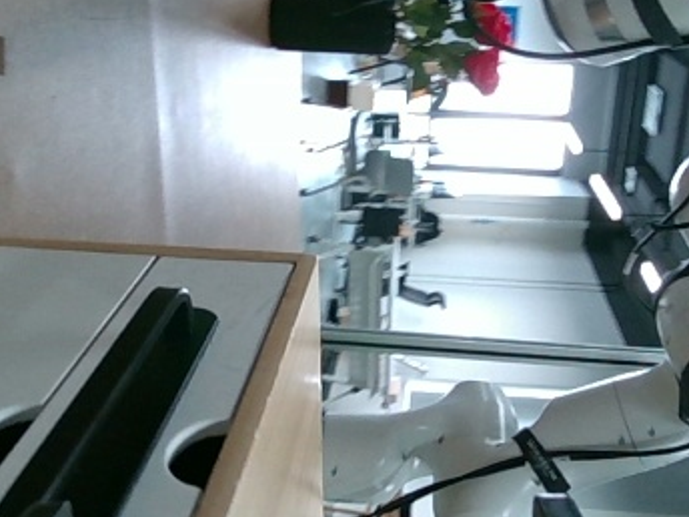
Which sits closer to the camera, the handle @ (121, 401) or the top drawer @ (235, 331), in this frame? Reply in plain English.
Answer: Should be the handle.
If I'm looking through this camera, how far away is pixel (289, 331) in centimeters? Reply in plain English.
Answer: 37.9cm.
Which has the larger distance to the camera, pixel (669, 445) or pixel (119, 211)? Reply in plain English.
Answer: Pixel (669, 445), by depth.
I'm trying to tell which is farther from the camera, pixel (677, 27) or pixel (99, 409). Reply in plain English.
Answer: My answer is pixel (677, 27).
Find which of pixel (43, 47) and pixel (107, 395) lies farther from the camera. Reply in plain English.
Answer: Pixel (43, 47) is the more distant one.
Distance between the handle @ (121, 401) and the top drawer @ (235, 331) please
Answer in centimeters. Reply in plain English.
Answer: Best guess: 7.2cm.
